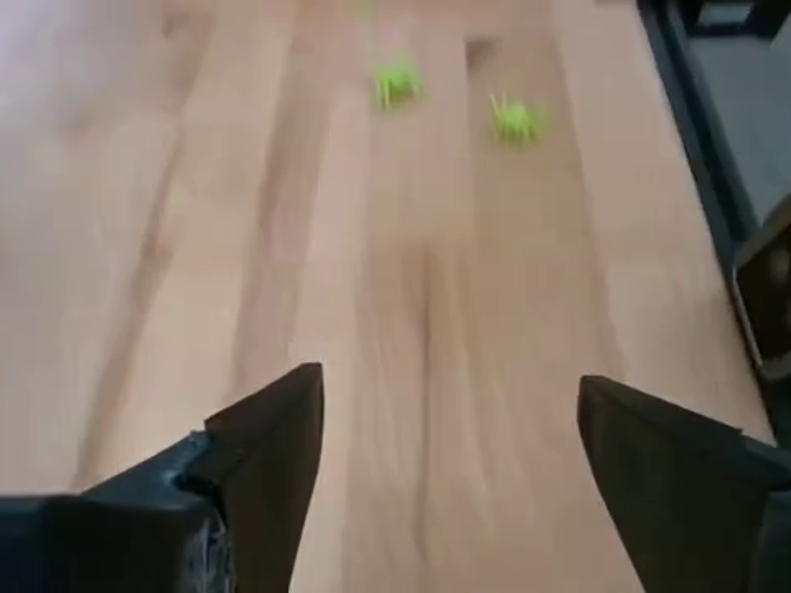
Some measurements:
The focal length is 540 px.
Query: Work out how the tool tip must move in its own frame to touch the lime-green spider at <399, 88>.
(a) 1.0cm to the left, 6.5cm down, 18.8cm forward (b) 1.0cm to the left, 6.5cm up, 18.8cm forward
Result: b
